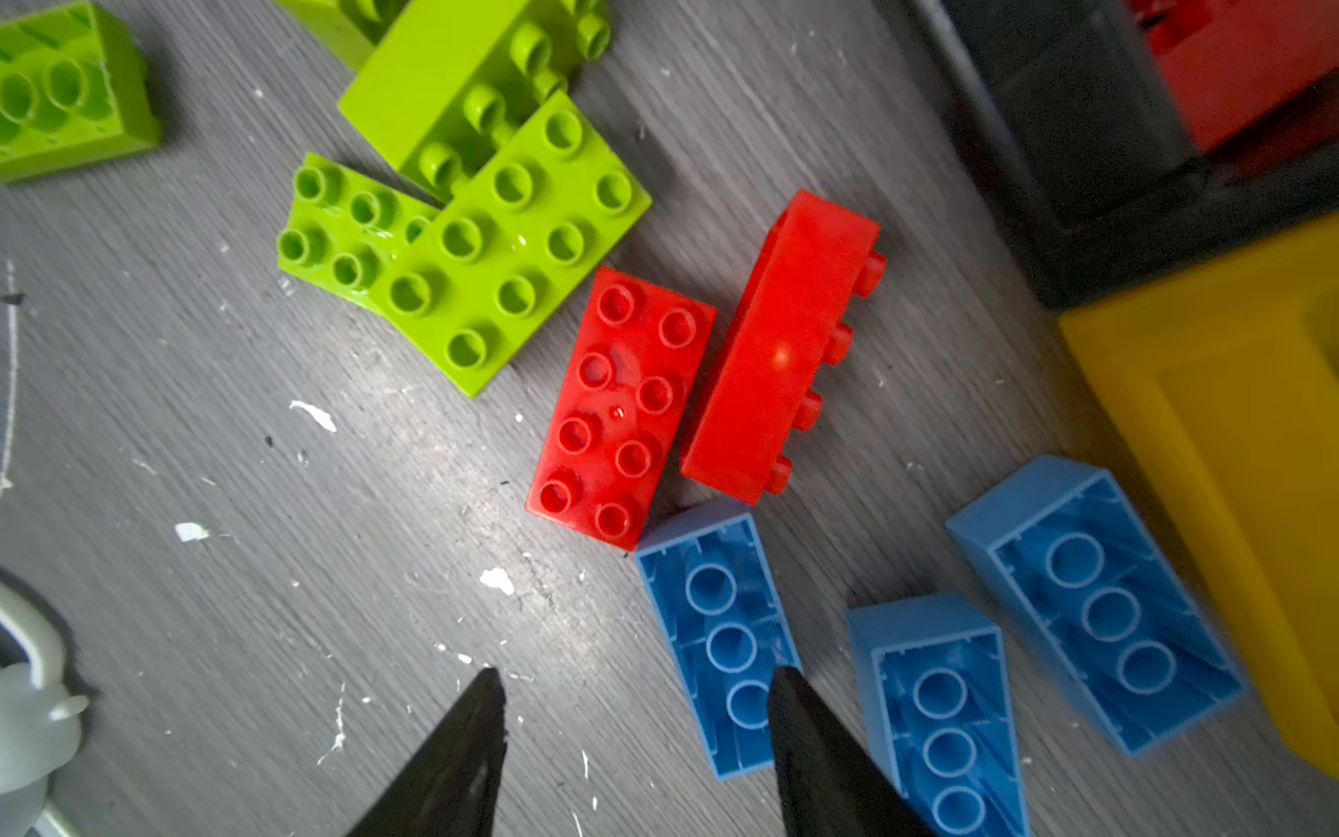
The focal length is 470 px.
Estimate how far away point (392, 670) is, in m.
0.16
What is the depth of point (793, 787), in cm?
8.3
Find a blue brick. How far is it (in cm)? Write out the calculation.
Pixel: (716, 629)
Edge pixels: (674, 657), (785, 618)
Size in pixels = √((785 − 674)² + (657 − 618)²) = 118 px
Actual size ≈ 3.1 cm
Distance = focal length × actual size ÷ size in pixels = 470 × 3.1 ÷ 118 = 12.3 cm
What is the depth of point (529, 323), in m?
0.11
